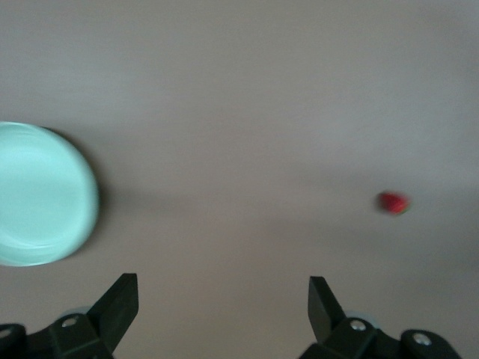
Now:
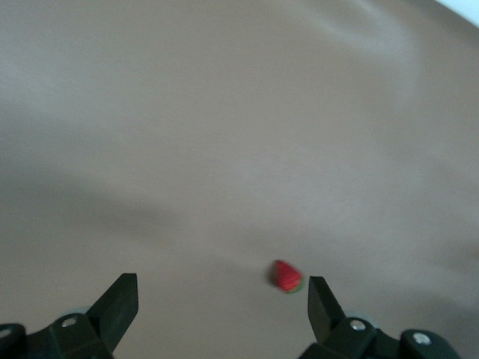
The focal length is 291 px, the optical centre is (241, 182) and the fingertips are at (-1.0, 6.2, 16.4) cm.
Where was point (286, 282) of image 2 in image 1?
[394, 206]
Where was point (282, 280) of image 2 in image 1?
[391, 206]
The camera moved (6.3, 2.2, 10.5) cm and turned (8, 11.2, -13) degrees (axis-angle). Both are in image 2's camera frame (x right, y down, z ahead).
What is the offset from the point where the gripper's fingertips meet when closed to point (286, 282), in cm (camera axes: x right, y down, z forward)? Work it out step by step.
In image 1: (394, 206)
Lens distortion: small
With the camera's turn undone = (394, 206) rotated by (-8, -11.2, 13) degrees = (318, 270)
Shift in x = 318 - 286 = 32 px
Pixels from centre = 318 - 241 = 77 px
Depth = (focal length * move right - pixels from centre * move ahead) / shift = (291 * 6.3 - 77 * 10.5) / 32 = (1833.3 - 808.5) / 32 = 1024.8 / 32 = 32.0 cm
Right of the camera = (x - centre x) * depth / focal length = (286 - 241) * 32.0 / 291 = 4.9 cm
Down from the camera = (y - centre y) * depth / focal length = (282 - 182) * 32.0 / 291 = 11.0 cm
Offset = (right, down, depth) - fingertips = (4.9, 11.0, 32.0) - (-1.0, 6.2, 16.4) = (5.9, 4.8, 15.6) cm
Between the fingers? no
